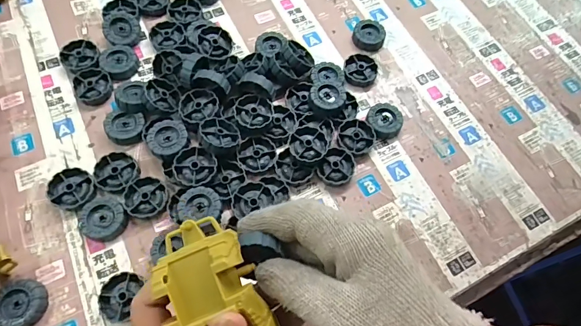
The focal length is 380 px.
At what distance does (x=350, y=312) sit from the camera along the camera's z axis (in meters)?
0.214

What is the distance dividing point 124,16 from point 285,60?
0.188 metres

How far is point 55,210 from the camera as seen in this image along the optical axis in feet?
1.184

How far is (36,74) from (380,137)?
37.4cm

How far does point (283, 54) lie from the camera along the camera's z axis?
409 mm

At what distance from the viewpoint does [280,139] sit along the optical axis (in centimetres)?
39.3

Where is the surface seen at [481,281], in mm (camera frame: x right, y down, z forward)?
(182, 112, 353)

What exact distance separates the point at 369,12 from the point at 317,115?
0.173 m

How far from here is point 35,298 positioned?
1.058 feet

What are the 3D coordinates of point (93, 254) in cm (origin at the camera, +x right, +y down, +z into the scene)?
(-17.5, 8.1, 34.7)

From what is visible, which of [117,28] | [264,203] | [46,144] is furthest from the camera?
[117,28]

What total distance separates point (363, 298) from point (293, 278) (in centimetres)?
4.7

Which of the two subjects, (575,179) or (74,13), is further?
(74,13)

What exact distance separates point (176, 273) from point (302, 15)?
0.354m

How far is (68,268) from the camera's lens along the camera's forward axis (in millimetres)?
342

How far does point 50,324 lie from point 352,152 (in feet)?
0.996

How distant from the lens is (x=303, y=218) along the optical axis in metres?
0.243

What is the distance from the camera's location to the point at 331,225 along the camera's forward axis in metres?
0.235

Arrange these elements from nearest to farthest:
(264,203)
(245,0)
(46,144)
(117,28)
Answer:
(264,203), (46,144), (117,28), (245,0)

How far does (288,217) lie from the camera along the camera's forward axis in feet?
0.816

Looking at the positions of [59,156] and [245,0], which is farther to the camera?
[245,0]

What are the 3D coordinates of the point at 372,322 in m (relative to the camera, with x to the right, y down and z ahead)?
(0.046, 0.089, 0.211)

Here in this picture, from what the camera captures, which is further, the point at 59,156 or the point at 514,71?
the point at 514,71
